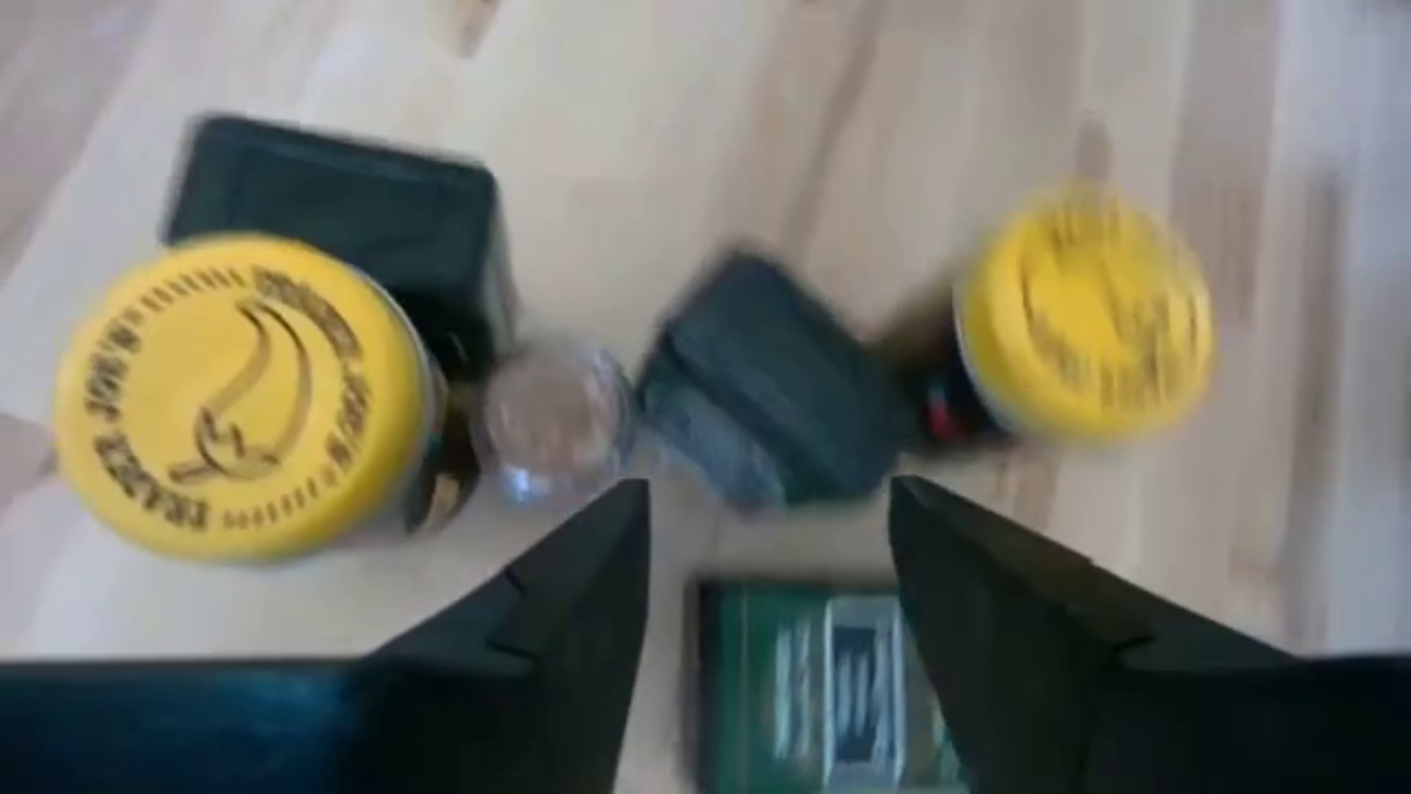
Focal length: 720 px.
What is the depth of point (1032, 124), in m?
0.27
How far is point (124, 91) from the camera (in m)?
0.21
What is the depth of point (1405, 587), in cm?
26.6
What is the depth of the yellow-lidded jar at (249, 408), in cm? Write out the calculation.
True size ≈ 4.6 cm
Edge pixels: (249, 237), (249, 559)
Apparent size = 559 - 237 = 322 px
Depth = focal length · true size / apparent size = 720 · 4.6 / 322 = 10.3 cm
